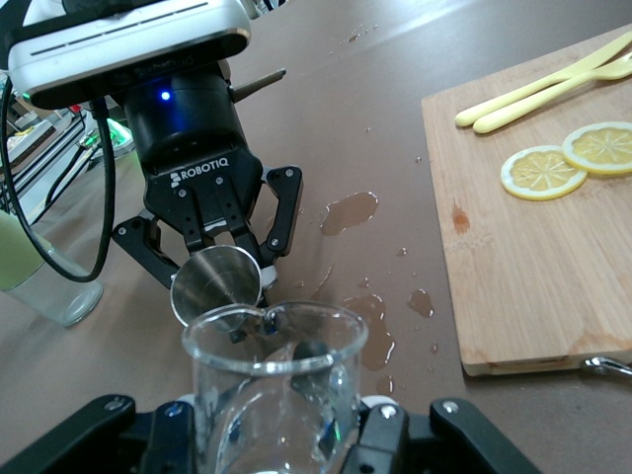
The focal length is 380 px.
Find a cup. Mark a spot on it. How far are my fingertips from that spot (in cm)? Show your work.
Where the fingertips would meet: at (293, 377), depth ≈ 16.4 cm
Cup: at (220, 276), depth ≈ 21.1 cm
Ahead = object depth - fingertip depth = 21.1 - 16.4 = 4.7 cm
Right of the fingertips ≈ -4.3 cm
Down from the fingertips ≈ -3.9 cm
Distance = √(ahead² + right² + down²) = √(4.7² + (-4.3)² + (-3.9)²) = 7.5 cm
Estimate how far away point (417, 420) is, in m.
0.110
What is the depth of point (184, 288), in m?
0.198
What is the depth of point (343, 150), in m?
0.480
